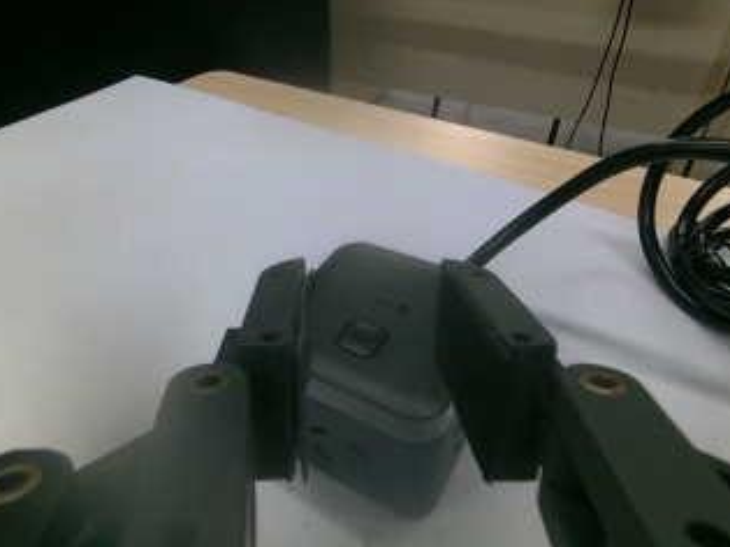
Input: Could you estimate how far pixel (710, 133) is from the camera?
A. 54.8 centimeters B. 118.9 centimeters C. 25.3 centimeters
Output: B
Input: For the grey cube near (376, 365) and pixel (497, 327), whose distance to the camera is larger?
A. the grey cube near (376, 365) B. pixel (497, 327)
Output: A
Input: The grey cube near (376, 365) and pixel (610, 288): distance?
A. 9.4 centimeters B. 3.6 centimeters C. 5.8 centimeters D. 15.2 centimeters
Output: D
Input: What's the depth of pixel (186, 68) in this frame?
A. 84.9 centimeters B. 45.8 centimeters
Output: A
Input: camera to pixel (436, 68) distance pls
A. 498.8 centimeters B. 267.9 centimeters C. 143.9 centimeters D. 77.3 centimeters
Output: C
Input: Tell me the distance from the viewpoint to pixel (163, 272).
A. 45.3 centimeters B. 26.0 centimeters C. 14.9 centimeters D. 8.6 centimeters
Output: B
